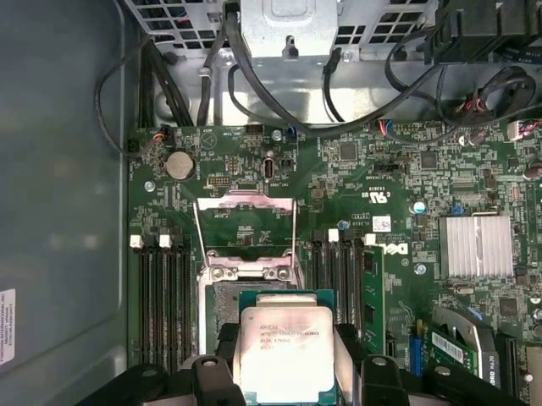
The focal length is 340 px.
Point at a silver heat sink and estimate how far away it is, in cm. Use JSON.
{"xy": [474, 245], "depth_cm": 22.6}
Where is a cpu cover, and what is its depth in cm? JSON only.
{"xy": [245, 205], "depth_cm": 24.5}
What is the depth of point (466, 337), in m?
0.177
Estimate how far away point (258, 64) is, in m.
0.176
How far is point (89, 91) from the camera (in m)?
0.202
